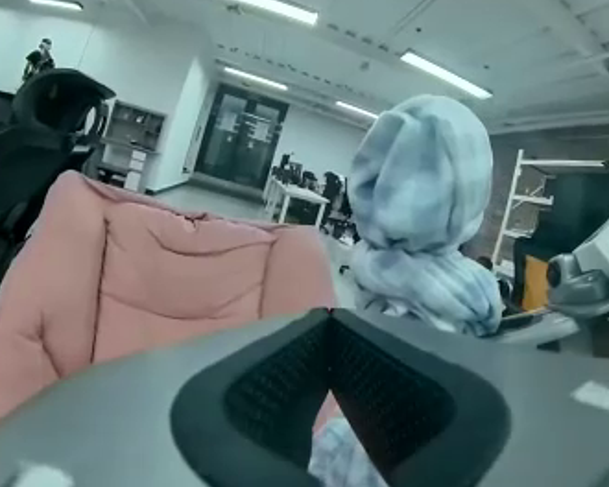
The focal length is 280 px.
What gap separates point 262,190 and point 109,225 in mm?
4509

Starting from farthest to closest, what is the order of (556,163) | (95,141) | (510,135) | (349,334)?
(510,135) > (556,163) > (95,141) > (349,334)

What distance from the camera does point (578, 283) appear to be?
123 mm

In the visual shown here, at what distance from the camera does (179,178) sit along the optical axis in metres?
4.87

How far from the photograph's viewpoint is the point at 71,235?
0.45 m

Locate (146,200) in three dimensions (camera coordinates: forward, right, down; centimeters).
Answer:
(60.2, -36.5, -8.8)

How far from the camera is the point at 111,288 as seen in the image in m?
0.53

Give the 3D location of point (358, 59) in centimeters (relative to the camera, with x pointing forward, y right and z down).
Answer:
(339.9, 77.2, -262.6)

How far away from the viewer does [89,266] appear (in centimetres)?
48.3

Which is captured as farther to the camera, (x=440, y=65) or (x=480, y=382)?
(x=440, y=65)

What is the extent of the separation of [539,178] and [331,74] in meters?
3.65

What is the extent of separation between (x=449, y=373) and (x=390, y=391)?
2.1cm

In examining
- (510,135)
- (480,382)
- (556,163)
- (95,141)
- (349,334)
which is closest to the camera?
(480,382)

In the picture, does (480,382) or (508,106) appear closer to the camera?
(480,382)

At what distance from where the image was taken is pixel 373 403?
3.59 inches

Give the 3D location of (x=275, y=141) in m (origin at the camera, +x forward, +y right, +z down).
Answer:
(4.758, -0.534, -1.817)

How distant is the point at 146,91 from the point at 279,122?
7.545ft

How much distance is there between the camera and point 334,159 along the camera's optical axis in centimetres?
477.0

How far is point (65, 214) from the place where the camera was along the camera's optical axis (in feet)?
1.48

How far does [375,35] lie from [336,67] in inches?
47.65

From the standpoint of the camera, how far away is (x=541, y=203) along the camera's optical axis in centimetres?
259.7

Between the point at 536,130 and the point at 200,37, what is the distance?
18.172ft

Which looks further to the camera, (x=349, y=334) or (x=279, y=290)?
(x=279, y=290)
